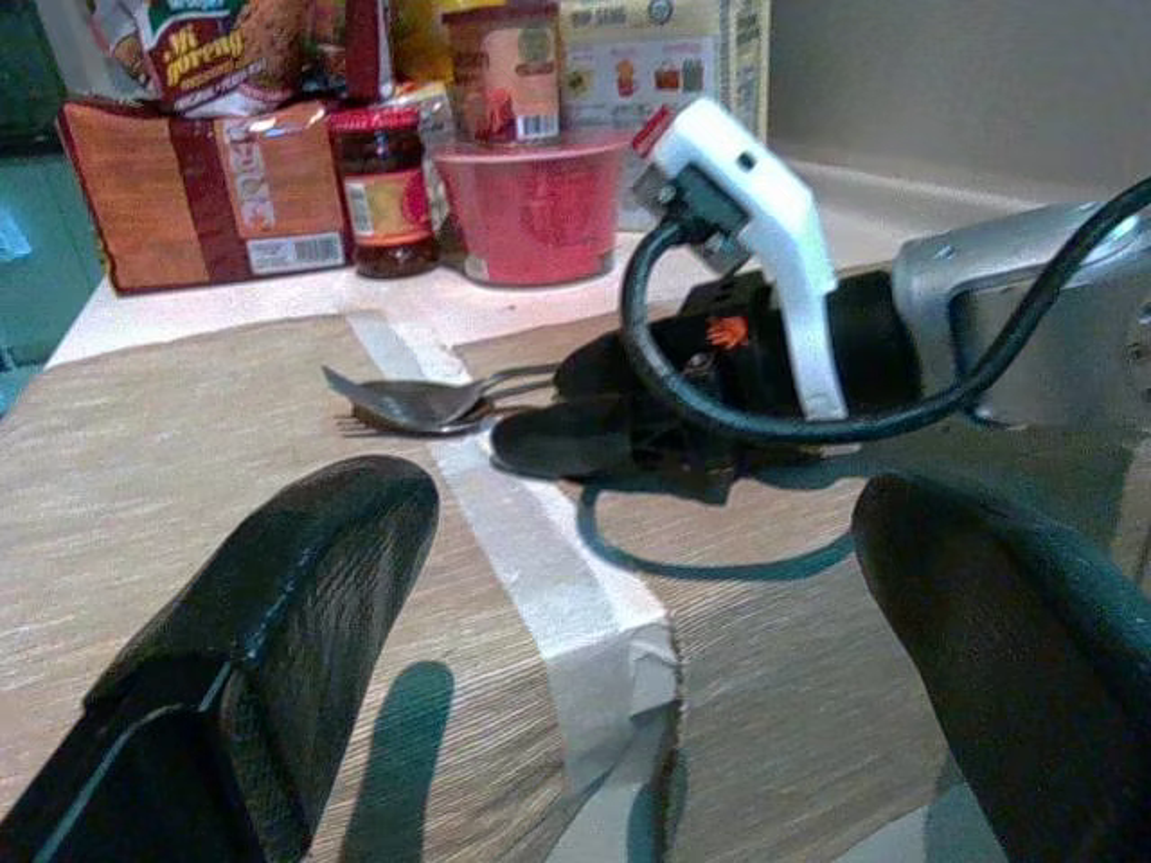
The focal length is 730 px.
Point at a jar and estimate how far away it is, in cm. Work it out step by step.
Location: (378, 144)
Edges: (372, 108), (396, 276)
Apparent size = sqrt((396 - 372)^2 + (276 - 108)^2) = 170 px
Physical size: about 10.5 cm
Distance from the camera = focal length * physical size / apparent size = 730 * 10.5 / 170 = 45.1 cm
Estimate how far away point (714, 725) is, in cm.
22.8
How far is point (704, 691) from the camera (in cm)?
21.6
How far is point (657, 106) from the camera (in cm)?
50.9
